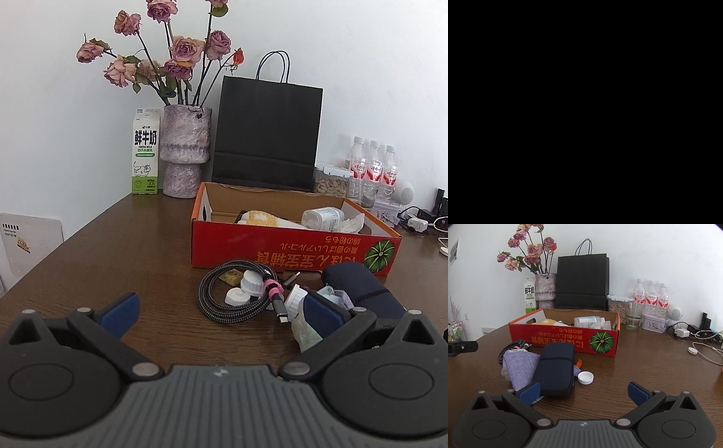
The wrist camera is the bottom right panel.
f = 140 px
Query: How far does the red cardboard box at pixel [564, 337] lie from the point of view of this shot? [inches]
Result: About 13.6 inches
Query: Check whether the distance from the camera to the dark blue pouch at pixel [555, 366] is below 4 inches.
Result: No
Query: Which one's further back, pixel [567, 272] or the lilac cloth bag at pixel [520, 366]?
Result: Pixel [567, 272]
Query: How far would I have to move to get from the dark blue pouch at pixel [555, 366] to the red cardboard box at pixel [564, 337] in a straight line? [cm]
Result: About 13.1 centimetres
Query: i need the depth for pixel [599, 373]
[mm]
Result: About 275 millimetres
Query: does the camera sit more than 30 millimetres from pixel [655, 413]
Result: Yes
